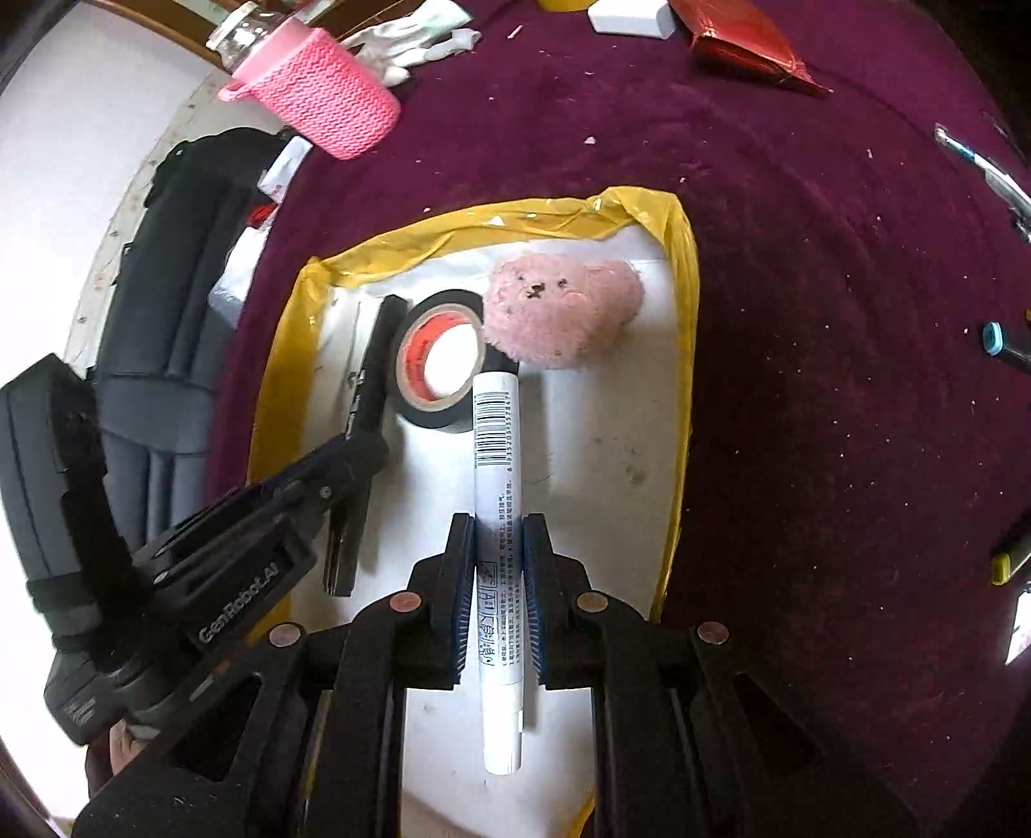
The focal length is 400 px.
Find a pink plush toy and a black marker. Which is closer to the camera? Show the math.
Pink plush toy: pixel (549, 309), depth ≈ 12.4 cm
Black marker: pixel (370, 388), depth ≈ 17.8 cm
Comparison: 12.4 < 17.8
Closer: pink plush toy
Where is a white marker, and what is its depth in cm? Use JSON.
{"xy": [495, 391], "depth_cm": 12.8}
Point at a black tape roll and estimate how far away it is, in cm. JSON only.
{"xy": [445, 309], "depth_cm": 16.4}
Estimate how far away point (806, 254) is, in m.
0.114
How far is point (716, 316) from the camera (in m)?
0.131
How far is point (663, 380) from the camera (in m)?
0.125
